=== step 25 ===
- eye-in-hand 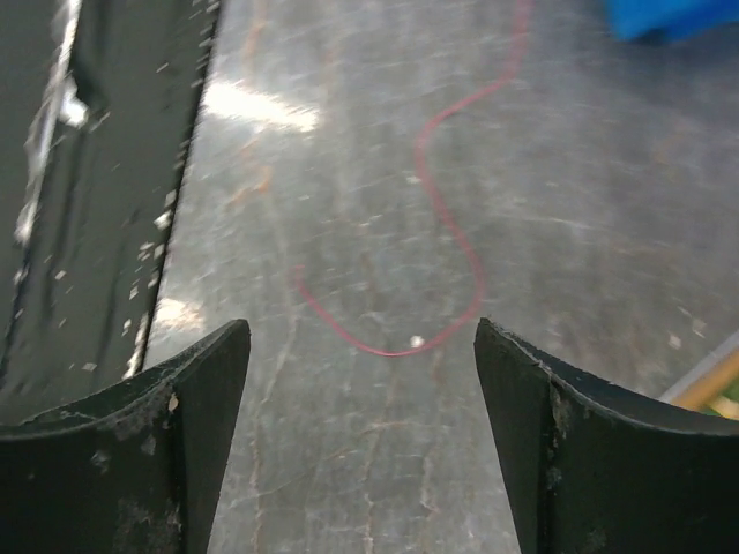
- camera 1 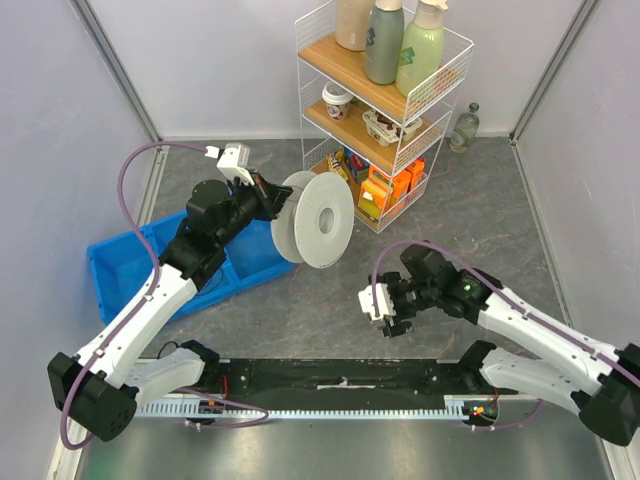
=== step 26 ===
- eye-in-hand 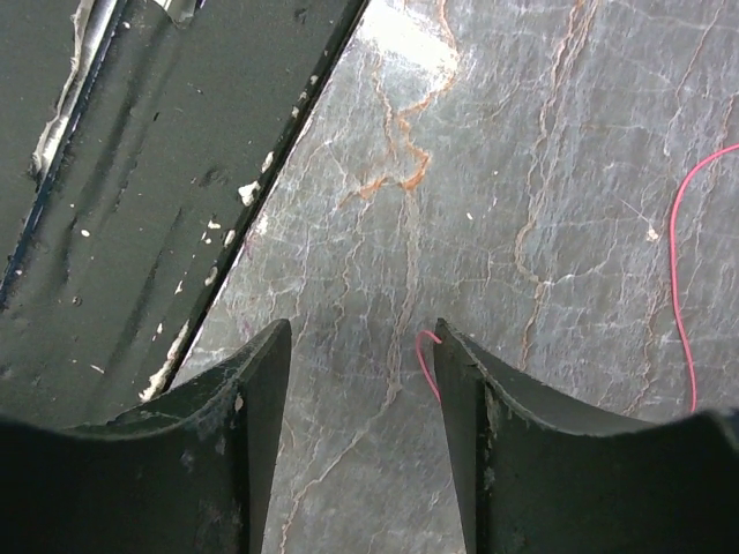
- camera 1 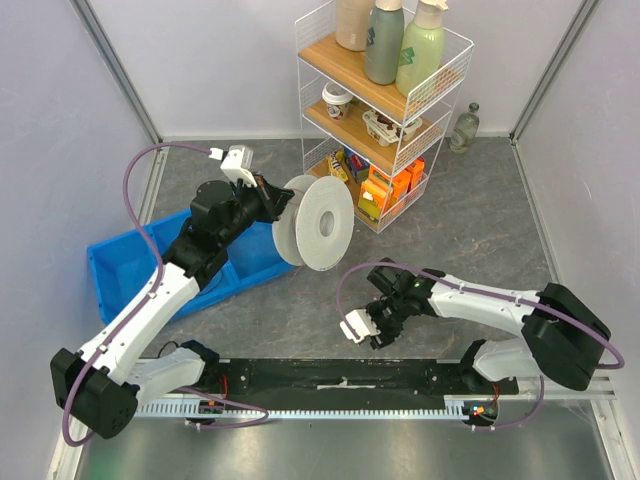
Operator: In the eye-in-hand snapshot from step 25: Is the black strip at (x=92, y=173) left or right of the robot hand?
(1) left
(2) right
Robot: 1
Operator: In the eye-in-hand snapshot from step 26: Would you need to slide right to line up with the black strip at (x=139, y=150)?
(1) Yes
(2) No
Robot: 2
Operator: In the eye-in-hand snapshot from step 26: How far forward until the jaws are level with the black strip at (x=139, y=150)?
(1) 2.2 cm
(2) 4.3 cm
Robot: 2
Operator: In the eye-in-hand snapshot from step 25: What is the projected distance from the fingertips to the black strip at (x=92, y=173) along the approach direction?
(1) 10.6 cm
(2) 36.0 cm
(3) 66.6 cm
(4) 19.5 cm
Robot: 1
